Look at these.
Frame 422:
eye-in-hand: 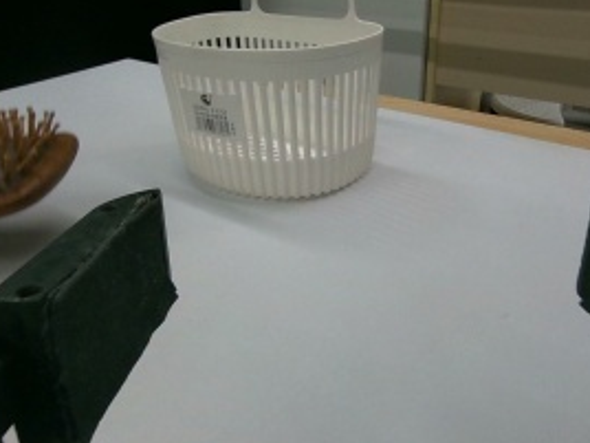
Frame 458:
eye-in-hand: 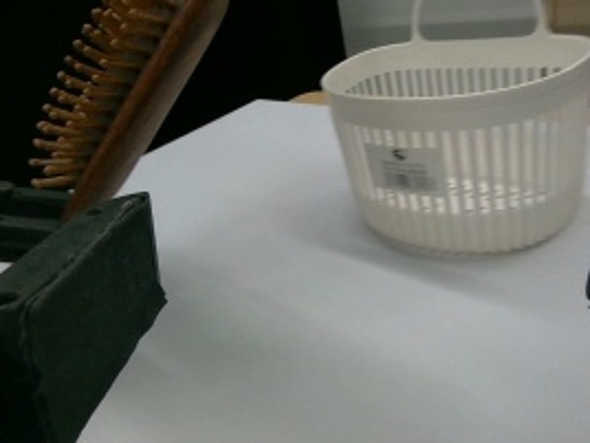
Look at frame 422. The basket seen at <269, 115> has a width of 0.158 m.
